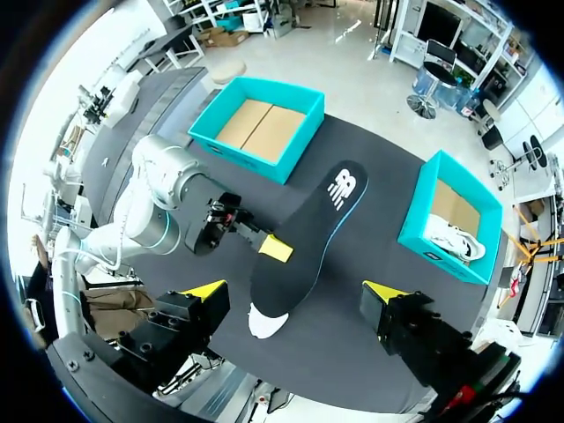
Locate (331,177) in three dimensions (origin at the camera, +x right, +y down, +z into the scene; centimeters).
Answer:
(5.0, -5.5, 25.1)

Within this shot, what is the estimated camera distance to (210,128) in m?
0.590

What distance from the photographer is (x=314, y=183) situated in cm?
57.2

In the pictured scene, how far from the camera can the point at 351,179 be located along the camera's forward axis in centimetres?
24.6

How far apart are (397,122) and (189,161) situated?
1852 millimetres

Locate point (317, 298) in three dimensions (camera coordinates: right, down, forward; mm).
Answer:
(64, 242, 510)

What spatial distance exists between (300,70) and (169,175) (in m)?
2.202

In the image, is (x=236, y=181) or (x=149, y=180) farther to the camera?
(x=236, y=181)

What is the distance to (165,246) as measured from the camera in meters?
0.318

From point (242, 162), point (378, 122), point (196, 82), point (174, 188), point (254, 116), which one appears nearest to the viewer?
point (174, 188)

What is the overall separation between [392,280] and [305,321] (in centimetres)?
29.6

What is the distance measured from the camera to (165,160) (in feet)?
0.803

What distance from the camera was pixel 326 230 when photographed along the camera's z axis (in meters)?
0.237

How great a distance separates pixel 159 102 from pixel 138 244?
1.144 m

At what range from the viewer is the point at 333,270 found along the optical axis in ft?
1.707

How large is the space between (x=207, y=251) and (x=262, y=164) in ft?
0.955

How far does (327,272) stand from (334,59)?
8.155 ft

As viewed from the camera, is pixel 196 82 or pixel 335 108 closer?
pixel 196 82

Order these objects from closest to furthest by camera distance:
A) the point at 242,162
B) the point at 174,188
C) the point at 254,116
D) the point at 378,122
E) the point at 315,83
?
the point at 174,188 < the point at 242,162 < the point at 254,116 < the point at 378,122 < the point at 315,83

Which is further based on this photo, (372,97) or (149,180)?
(372,97)

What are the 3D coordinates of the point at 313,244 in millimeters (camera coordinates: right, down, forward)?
(23, 36, 239)

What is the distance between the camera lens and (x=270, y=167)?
47.2 centimetres

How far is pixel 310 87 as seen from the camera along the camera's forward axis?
1602mm
